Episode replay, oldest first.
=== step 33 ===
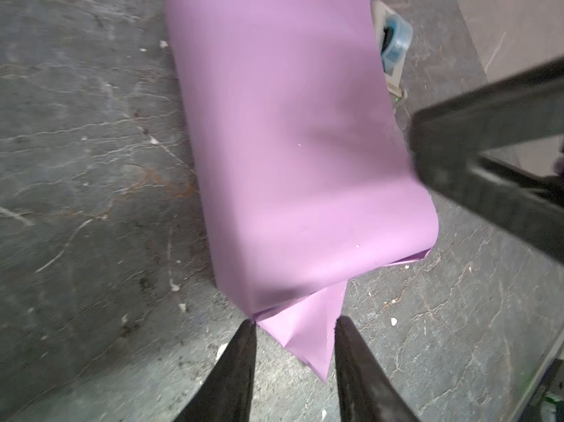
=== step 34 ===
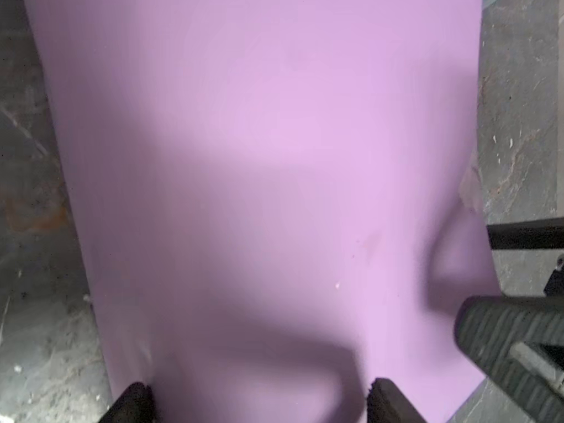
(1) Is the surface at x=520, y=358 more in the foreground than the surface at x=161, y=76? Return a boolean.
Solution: False
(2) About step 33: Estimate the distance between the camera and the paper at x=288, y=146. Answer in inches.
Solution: About 4.7 inches
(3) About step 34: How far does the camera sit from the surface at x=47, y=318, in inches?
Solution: About 4.7 inches
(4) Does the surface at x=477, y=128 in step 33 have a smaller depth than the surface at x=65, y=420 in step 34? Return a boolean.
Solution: True
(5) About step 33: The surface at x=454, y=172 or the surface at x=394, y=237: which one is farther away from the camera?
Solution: The surface at x=394, y=237
